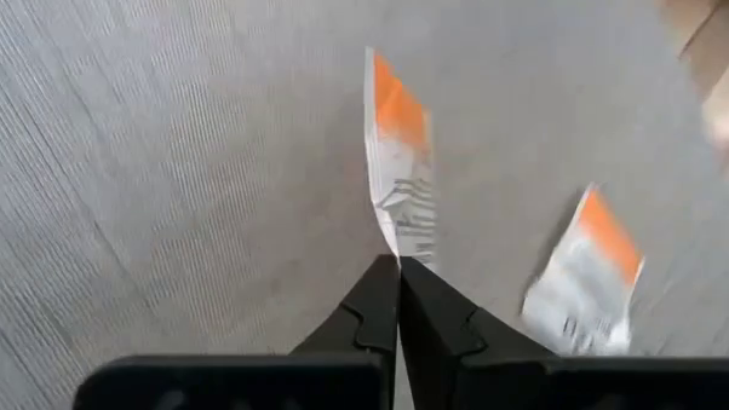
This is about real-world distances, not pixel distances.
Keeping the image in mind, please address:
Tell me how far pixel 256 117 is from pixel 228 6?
41 mm

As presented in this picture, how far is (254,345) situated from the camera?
0.128m

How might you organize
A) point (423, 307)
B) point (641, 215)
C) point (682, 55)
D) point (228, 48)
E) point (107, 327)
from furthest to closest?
point (682, 55) → point (641, 215) → point (228, 48) → point (107, 327) → point (423, 307)

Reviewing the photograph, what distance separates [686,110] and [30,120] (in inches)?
14.48

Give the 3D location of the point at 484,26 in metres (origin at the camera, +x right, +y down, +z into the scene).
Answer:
(0.061, -0.090, 0.197)

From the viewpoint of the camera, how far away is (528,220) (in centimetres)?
19.3

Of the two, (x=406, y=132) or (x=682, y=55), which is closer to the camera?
(x=406, y=132)

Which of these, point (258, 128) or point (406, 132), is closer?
point (406, 132)

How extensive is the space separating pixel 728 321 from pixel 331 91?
0.315 metres

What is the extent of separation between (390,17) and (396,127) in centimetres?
8.3

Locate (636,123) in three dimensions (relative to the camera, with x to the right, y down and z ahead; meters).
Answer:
(0.173, -0.052, 0.247)

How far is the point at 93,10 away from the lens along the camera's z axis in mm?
120

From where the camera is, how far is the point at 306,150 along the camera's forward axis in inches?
5.74

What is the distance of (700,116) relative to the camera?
28.6 cm

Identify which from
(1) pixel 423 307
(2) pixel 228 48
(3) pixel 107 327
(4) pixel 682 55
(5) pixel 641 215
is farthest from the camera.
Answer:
(4) pixel 682 55

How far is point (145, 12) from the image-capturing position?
0.127 metres

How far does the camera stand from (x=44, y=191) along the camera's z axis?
109 millimetres

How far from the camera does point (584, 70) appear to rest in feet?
0.752

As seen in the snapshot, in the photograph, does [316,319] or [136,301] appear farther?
[316,319]

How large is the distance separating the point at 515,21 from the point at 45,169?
21.5 centimetres

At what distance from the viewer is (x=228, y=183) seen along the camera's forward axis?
0.132 meters

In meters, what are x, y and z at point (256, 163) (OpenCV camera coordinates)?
(-0.038, -0.014, 0.137)

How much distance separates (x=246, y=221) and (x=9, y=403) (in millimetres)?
76
